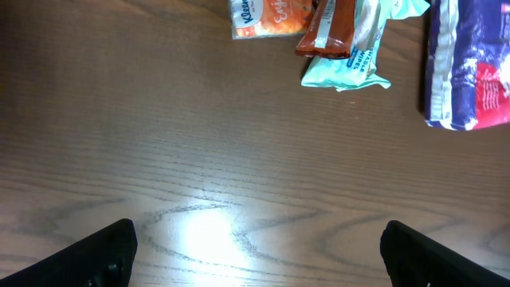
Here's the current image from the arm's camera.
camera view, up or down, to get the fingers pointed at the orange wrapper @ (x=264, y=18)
up

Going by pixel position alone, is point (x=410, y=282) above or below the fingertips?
below

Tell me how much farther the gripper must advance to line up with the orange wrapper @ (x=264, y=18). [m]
0.175

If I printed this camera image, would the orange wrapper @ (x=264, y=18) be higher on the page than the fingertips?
yes

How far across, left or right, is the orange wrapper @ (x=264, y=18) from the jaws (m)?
right by 0.007

